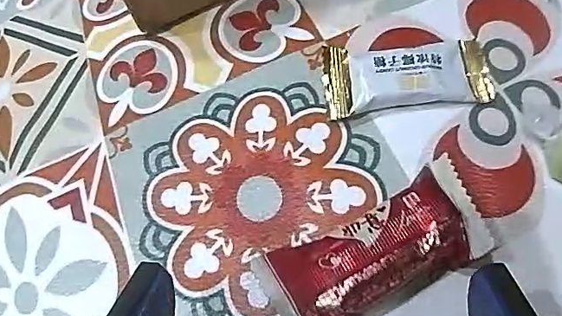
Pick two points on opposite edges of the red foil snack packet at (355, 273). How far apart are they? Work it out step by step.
True size ≈ 6.3 cm
Edge pixels: (281, 315), (475, 207)
Apparent size = √((475 − 281)² + (315 − 207)²) = 222 px
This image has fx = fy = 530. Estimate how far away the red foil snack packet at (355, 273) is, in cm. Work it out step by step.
Depth = focal length × true size / apparent size = 530 × 6.3 / 222 = 15.0 cm
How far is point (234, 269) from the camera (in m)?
0.160
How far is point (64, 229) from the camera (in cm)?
17.3
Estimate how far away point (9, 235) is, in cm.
17.3
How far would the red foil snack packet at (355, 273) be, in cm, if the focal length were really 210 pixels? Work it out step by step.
Depth = focal length × true size / apparent size = 210 × 6.3 / 222 = 6.0 cm
